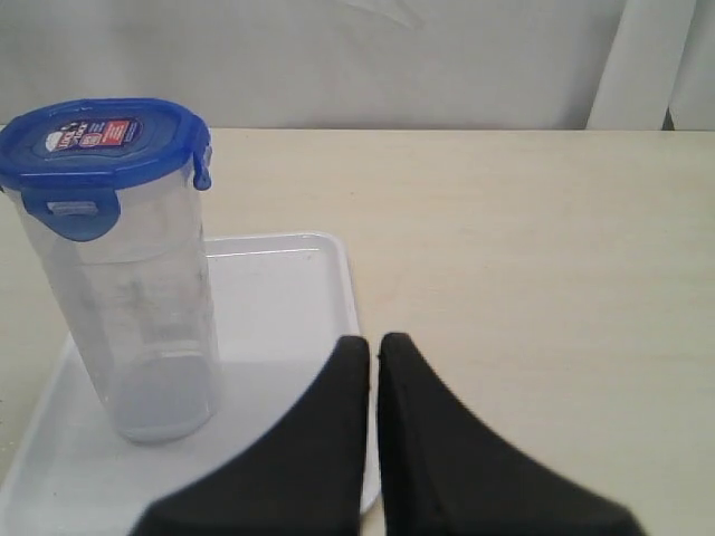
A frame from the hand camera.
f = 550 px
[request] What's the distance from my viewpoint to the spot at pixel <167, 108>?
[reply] Around 11.0 inches
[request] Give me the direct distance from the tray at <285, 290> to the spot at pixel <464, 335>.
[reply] Around 5.4 inches
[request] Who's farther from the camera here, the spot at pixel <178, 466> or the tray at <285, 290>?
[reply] The tray at <285, 290>
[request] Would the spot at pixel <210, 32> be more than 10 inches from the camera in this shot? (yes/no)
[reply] Yes
